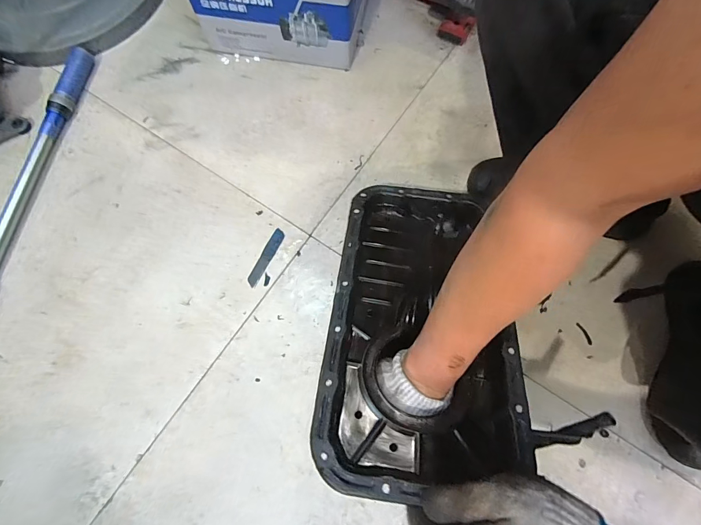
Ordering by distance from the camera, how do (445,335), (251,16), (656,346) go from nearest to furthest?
(445,335), (656,346), (251,16)

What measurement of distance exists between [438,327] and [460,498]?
0.138 meters

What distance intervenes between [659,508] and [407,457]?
14.60 inches

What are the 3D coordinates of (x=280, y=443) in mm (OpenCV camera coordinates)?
(-96, 248, 490)

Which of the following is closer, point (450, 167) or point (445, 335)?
point (445, 335)

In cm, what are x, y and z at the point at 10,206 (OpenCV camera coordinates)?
(-57.1, -9.5, 60.0)

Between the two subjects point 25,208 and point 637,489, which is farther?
point 25,208

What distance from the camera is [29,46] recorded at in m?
0.659

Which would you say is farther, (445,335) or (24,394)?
(24,394)

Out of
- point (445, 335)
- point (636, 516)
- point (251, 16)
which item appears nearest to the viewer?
point (445, 335)

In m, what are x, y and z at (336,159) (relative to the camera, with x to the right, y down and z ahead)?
(-0.023, -0.177, 0.616)

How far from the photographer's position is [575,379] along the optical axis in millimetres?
504

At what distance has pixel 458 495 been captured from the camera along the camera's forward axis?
28.8 cm

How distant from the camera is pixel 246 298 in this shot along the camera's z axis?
21.65 inches

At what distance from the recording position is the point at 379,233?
0.520m

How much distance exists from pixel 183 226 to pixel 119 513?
1.339ft

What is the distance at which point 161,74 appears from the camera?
0.684 meters

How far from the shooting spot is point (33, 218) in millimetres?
600

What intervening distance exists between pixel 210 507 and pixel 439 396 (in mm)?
339

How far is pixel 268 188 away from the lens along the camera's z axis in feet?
1.977

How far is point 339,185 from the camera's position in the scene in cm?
60.0

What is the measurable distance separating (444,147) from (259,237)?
0.350 m

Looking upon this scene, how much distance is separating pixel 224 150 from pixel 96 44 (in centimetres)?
35.9
